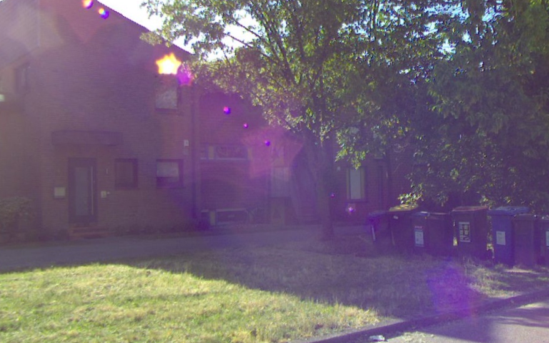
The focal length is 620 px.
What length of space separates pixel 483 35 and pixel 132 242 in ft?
39.4

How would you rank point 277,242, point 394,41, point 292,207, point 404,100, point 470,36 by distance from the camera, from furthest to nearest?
point 292,207, point 277,242, point 394,41, point 404,100, point 470,36

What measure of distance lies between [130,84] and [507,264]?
1571cm

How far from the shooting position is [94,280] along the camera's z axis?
33.7 feet

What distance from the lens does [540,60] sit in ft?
37.0

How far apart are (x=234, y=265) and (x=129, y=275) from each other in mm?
1903

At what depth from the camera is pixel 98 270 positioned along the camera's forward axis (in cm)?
1172

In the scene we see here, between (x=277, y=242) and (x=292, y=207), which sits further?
(x=292, y=207)

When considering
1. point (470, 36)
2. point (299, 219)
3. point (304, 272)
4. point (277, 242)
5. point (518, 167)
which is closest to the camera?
point (470, 36)

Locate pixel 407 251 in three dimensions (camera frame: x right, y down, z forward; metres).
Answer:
(2.87, 1.67, 13.26)

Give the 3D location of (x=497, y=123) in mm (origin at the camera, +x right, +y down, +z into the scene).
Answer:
(3413, -710, 9335)

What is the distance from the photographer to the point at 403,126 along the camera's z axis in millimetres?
12313

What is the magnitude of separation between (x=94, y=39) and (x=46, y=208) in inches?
231

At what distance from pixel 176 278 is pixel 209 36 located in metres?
6.51

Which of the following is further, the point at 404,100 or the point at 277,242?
the point at 277,242

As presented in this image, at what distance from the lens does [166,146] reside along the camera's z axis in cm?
2356

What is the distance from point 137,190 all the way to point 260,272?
13093mm

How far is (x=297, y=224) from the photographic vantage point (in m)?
24.8

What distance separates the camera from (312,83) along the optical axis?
55.2ft

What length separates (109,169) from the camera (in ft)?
72.9

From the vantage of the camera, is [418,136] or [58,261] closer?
[418,136]

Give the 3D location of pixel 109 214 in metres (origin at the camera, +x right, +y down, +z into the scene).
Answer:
(-5.75, 1.45, 22.11)

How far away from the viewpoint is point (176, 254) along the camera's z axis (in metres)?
14.6
